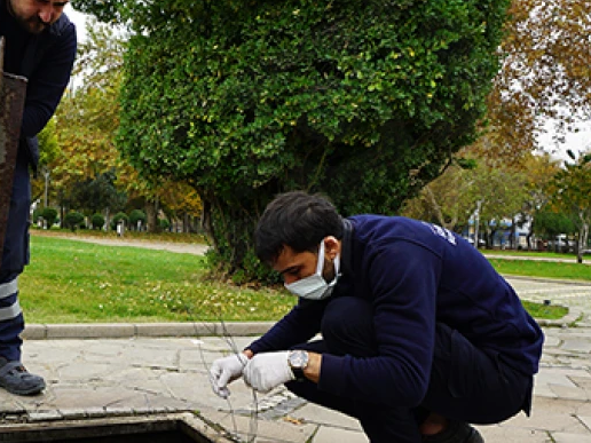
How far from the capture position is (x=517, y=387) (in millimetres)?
2321

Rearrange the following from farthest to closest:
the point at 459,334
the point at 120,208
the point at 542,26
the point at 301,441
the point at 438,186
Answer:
the point at 120,208 → the point at 438,186 → the point at 542,26 → the point at 301,441 → the point at 459,334

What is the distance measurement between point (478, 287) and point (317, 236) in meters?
0.59

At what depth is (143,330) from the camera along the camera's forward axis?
5.59 m

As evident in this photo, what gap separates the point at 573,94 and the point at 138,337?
15796 millimetres

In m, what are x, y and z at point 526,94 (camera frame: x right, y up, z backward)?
(5.61, 3.14, -18.26)

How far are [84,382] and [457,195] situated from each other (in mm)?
25857

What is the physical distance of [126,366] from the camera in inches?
164

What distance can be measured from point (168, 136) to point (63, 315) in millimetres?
3131

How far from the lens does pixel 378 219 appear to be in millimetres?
2343

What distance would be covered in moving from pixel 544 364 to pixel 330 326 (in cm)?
396

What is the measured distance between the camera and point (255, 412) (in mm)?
3127

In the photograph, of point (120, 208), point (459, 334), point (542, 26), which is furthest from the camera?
point (120, 208)

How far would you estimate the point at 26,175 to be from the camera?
120 inches

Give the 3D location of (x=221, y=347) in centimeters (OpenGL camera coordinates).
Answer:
(-62, -105, -538)

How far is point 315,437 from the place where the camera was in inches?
121

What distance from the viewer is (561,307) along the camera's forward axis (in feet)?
34.3

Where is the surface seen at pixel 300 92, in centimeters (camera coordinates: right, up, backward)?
(2, 152, -801)

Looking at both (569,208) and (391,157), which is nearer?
(391,157)

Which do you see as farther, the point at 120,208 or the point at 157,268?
the point at 120,208

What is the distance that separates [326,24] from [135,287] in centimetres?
407

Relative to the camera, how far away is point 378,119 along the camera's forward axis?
7.95m

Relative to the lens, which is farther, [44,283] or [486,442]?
[44,283]
